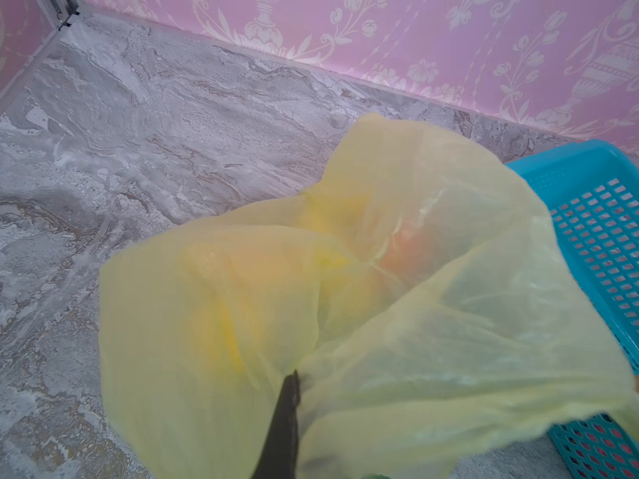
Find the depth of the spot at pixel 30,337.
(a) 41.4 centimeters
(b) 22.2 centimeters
b

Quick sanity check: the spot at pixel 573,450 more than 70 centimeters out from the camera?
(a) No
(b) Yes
a

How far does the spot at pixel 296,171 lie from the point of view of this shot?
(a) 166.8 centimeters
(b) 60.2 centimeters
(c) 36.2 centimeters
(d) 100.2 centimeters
c

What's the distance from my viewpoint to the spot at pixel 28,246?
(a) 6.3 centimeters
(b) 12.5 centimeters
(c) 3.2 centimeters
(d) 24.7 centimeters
d

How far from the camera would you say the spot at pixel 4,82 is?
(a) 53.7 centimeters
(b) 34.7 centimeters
b

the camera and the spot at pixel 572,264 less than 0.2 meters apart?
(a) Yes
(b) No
b

